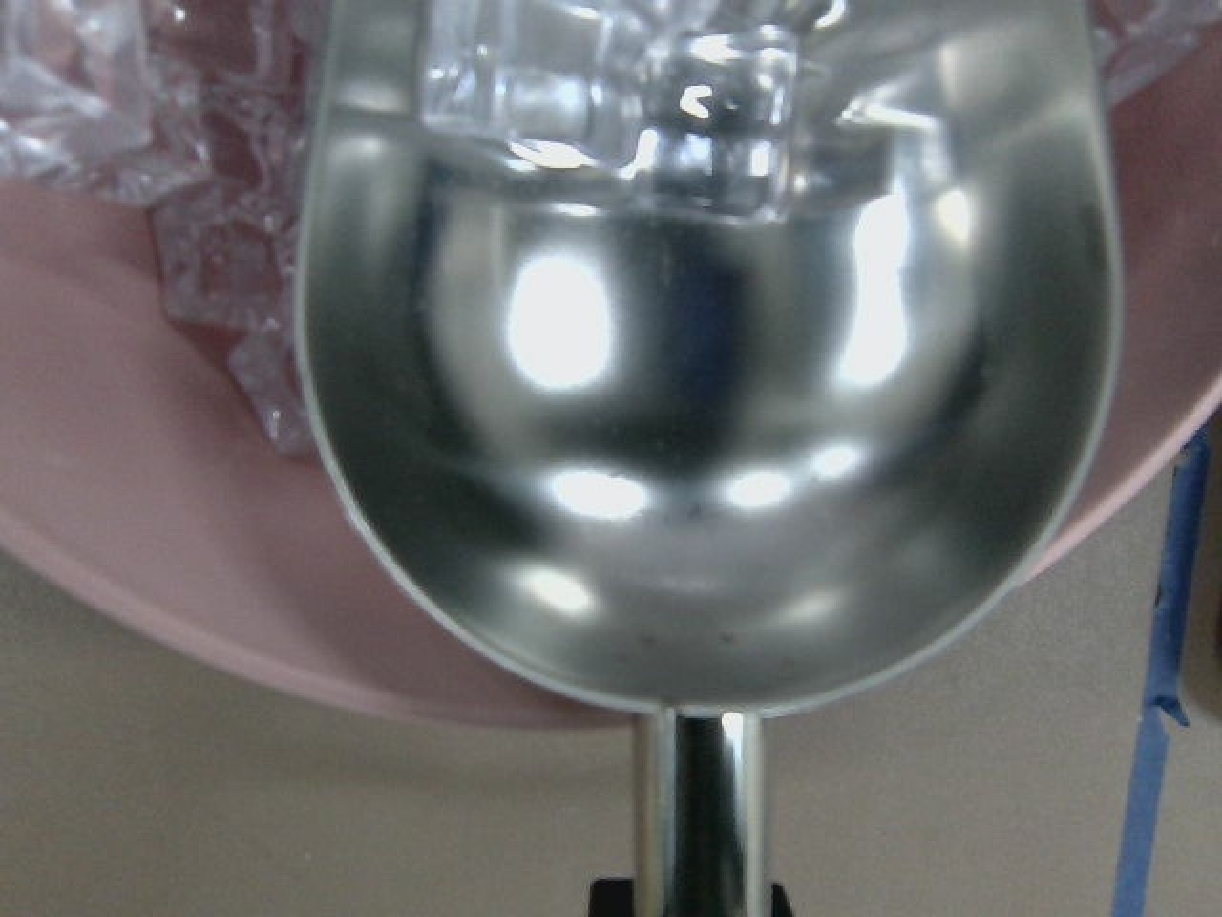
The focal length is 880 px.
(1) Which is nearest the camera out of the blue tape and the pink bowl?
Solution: The pink bowl
